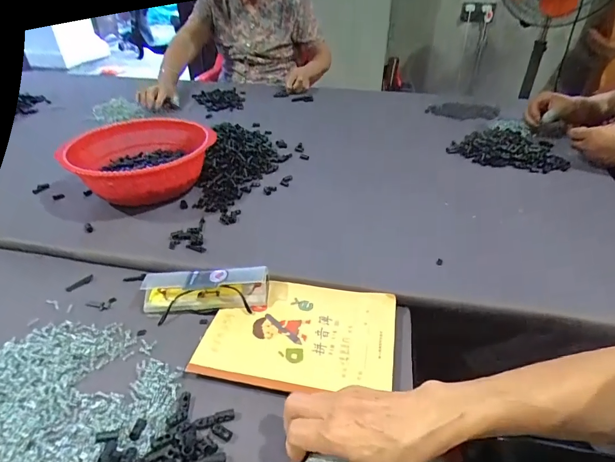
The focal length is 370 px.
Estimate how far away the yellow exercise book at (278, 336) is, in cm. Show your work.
Endpoints: (191, 355), (393, 378)
Physical span ≈ 23.0 cm
Span in pixels = sqrt((393 - 191)^2 + (378 - 355)^2) = 203 px
Distance from the camera = focal length * physical span / span in pixels = 370 * 23.0 / 203 = 41.9 cm
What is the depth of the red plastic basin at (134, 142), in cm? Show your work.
Endpoints: (53, 156), (216, 138)
Physical span ≈ 28.6 cm
Span in pixels = sqrt((216 - 53)^2 + (156 - 138)^2) = 164 px
Distance from the camera = focal length * physical span / span in pixels = 370 * 28.6 / 164 = 64.5 cm
